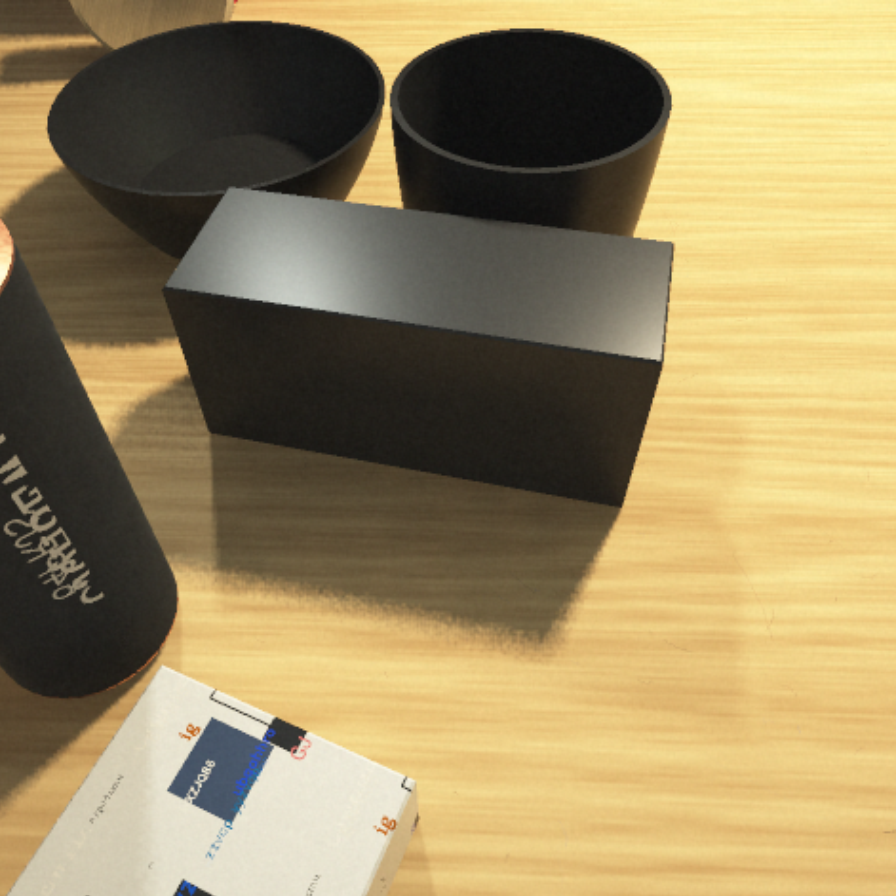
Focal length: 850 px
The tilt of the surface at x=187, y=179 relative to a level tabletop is 0°.
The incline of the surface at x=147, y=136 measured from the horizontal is 61°.
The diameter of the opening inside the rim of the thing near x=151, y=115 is 13.3cm.
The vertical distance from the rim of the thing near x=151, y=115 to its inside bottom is 4.4cm.
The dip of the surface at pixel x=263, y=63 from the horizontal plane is 68°.
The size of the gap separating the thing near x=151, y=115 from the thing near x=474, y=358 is 2.1cm.
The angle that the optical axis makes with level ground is 51°.
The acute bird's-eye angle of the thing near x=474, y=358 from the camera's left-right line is 13°.
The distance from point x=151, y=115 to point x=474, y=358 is 24.5cm.
